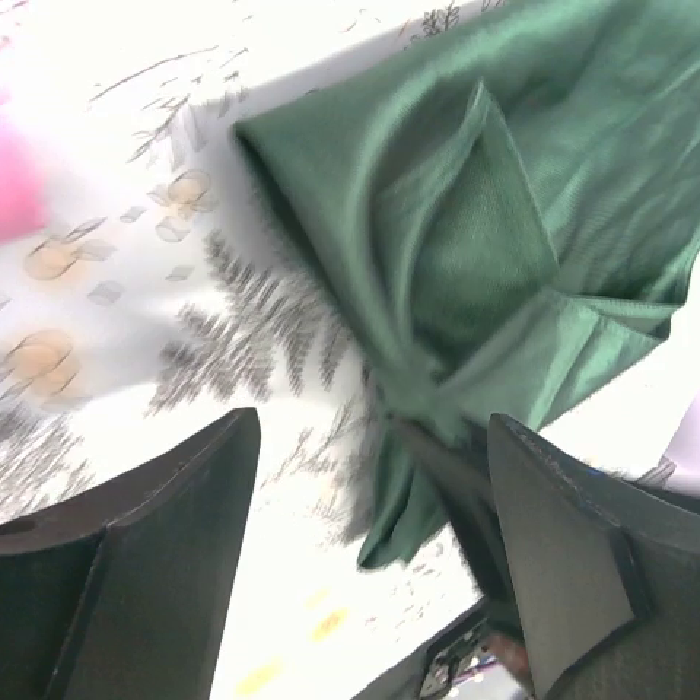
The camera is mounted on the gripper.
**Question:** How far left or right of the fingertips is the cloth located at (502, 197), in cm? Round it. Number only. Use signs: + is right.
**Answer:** 4

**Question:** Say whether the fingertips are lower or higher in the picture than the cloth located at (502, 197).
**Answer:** lower

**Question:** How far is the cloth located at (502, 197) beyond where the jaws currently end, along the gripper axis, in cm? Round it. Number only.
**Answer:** 8

